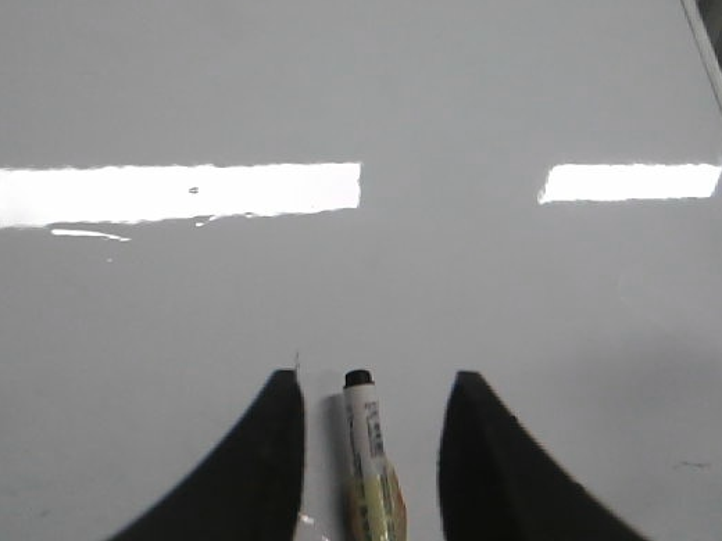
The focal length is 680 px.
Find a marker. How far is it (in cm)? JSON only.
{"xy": [378, 512], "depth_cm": 32.2}
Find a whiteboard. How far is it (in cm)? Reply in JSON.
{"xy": [464, 61], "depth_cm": 48.1}
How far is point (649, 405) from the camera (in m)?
0.454
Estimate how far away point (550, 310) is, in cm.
44.2
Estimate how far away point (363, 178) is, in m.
0.406
